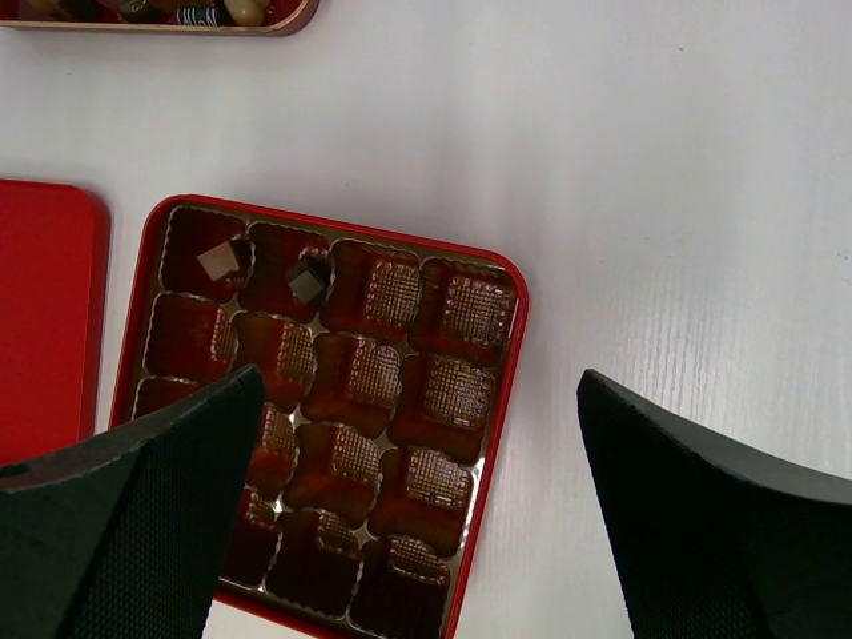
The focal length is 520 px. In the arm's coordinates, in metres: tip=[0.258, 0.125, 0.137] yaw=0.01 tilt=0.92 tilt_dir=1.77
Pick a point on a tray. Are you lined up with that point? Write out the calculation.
Tray: at (435, 373)
Where the gripper would land if it went straight down: (464, 365)
Offset right in the picture ≈ -0.020 m
Offset up in the picture ≈ -0.007 m
Picture right, in the arm's axes = (cos(yaw), sin(yaw)) = (cos(0.01), sin(0.01)) = (1.000, 0.010)
Picture up, in the arm's axes = (-sin(yaw), cos(yaw)) = (-0.010, 1.000)
Move = offset right × picture right + offset up × picture up = -0.020 × (1.000, 0.010) + (-0.007) × (-0.010, 1.000) = (-0.020, -0.007) m
New position = tip + move = (0.258, 0.125) + (-0.020, -0.007) = (0.238, 0.118) m
Length of the move = √((-0.020)² + (-0.007)²) = 0.021 m
Lined up (within 0.02 m)? 0.021 ≥ 0.02, so no
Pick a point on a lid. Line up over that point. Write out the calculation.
Lid: at (55, 225)
Where the gripper would land if it went straight down: (464, 365)
Offset right in the picture ≈ -0.256 m
Offset up in the picture ≈ 0.077 m
Picture right, in the arm's axes = (cos(yaw), sin(yaw)) = (cos(0.01), sin(0.01)) = (1.000, 0.010)
Picture up, in the arm's axes = (-sin(yaw), cos(yaw)) = (-0.010, 1.000)
Move = offset right × picture right + offset up × picture up = -0.256 × (1.000, 0.010) + 0.077 × (-0.010, 1.000) = (-0.257, 0.074) m
New position = tip + move = (0.258, 0.125) + (-0.257, 0.074) = (0.001, 0.199) m
Length of the move = √((-0.257)² + 0.074²) = 0.267 m
Lined up to begin with (within 0.02 m)? 0.267 ≥ 0.02, so no
